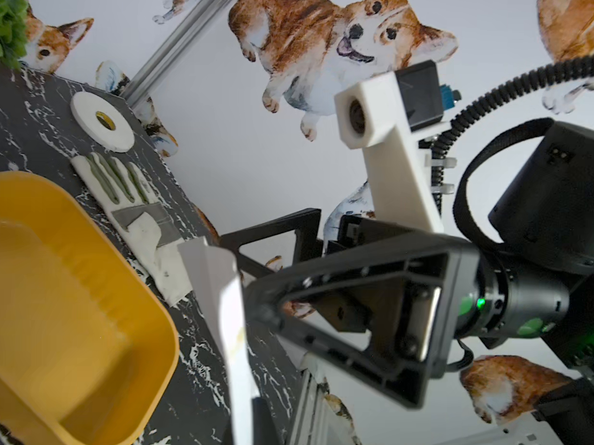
The estimated depth of pixel (299, 242) from the camera is 23cm.
Of pixel (241, 444) and pixel (94, 15), the one farther from the camera is pixel (94, 15).
Pixel (302, 164) appears at a camera distance of 68cm.
